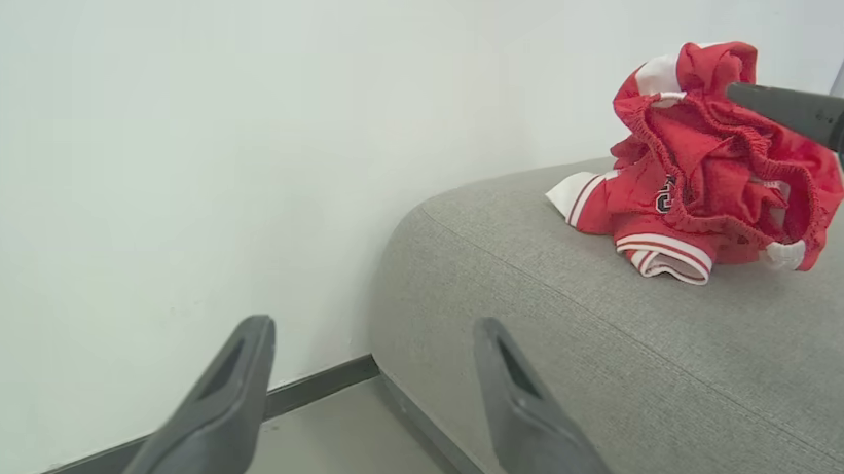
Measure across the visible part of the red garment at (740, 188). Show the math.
Actual span ~ 20.7 cm
Edge pixels: (614, 103), (824, 246)
Span in pixels = sqrt((824 - 614)**2 + (246 - 103)**2) = 254 px
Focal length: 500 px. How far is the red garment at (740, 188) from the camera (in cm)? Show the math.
Distance from the camera = focal length * actual span / span in pixels = 500 * 20.7 / 254 = 40.7 cm
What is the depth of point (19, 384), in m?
0.507
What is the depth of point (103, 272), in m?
0.502
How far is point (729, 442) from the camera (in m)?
0.344
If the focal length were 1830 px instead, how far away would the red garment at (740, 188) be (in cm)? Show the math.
Distance from the camera = focal length * actual span / span in pixels = 1830 * 20.7 / 254 = 149.1 cm
